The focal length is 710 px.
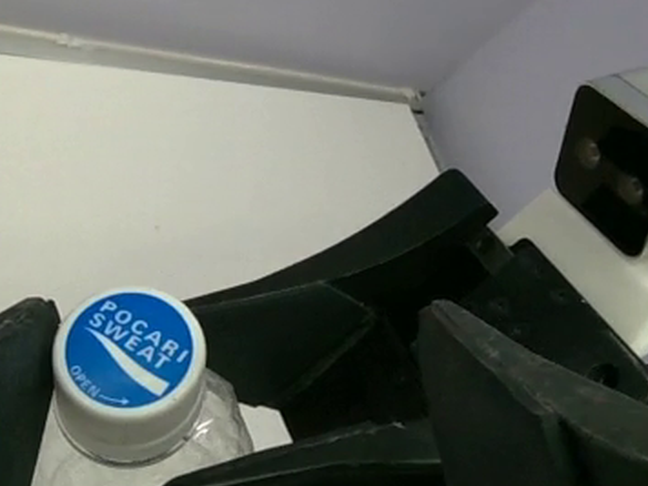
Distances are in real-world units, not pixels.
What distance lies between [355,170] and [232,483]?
76.7cm

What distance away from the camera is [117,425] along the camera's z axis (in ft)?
0.43

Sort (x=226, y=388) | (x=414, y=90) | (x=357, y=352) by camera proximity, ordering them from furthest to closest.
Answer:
(x=414, y=90) > (x=357, y=352) > (x=226, y=388)

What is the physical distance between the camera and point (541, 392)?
94mm

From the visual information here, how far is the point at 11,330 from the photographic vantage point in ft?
0.39

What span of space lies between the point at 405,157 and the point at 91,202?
1.576 feet

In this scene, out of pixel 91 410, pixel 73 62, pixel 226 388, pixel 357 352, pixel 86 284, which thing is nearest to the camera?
pixel 91 410

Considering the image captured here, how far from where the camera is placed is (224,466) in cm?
16.5

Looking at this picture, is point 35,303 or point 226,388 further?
point 226,388

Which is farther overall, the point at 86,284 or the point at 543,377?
the point at 86,284

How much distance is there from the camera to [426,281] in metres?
0.23

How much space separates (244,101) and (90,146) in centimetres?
23.0

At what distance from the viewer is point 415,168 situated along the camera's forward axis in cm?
99.5

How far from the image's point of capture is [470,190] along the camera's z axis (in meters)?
0.23

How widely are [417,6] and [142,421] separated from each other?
0.84 metres

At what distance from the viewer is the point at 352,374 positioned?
0.24 m

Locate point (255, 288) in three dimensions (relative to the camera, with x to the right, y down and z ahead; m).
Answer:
(-0.020, 0.013, 0.207)

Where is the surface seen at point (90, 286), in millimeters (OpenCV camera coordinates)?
(-203, 38, 605)

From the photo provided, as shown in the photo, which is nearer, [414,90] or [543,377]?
[543,377]

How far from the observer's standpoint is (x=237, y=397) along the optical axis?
231 mm

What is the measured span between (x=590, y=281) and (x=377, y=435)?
89 mm

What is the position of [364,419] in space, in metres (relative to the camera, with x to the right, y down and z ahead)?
(0.013, 0.056, 0.228)

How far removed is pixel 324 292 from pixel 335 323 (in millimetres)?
16
